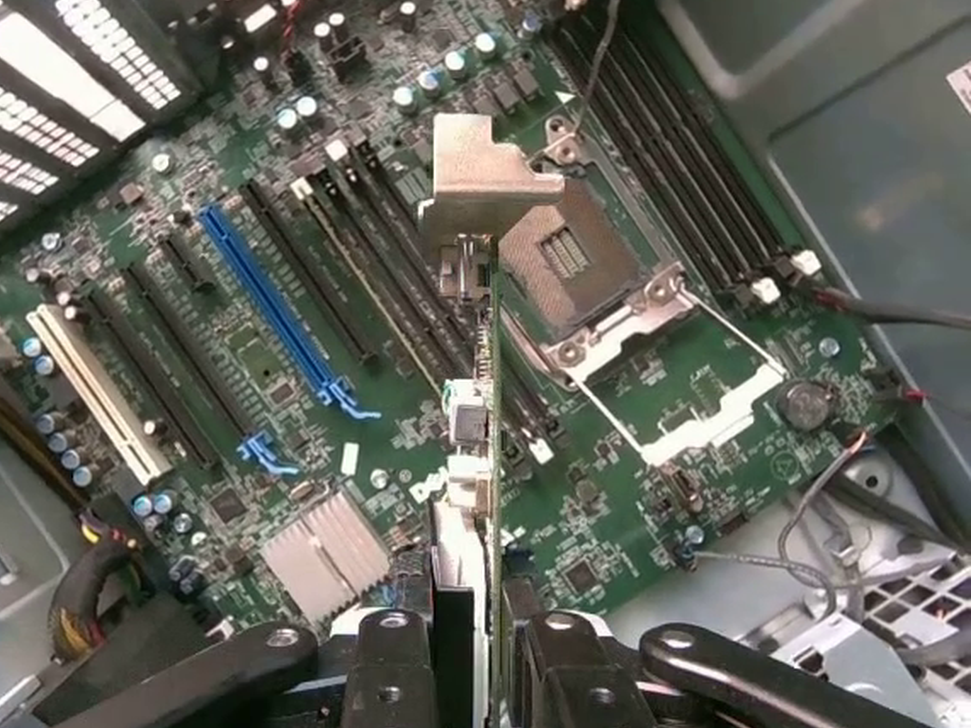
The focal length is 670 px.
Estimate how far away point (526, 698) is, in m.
0.106
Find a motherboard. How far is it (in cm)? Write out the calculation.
Position in the image: (244, 334)
Endpoints: (226, 49), (616, 604)
Apparent span = √((616 - 226)² + (604 - 49)²) = 678 px
Actual span ≈ 29.4 cm
Distance = focal length × actual span / apparent span = 670 × 29.4 / 678 = 29.1 cm
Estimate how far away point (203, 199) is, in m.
0.287
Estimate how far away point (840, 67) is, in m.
0.221
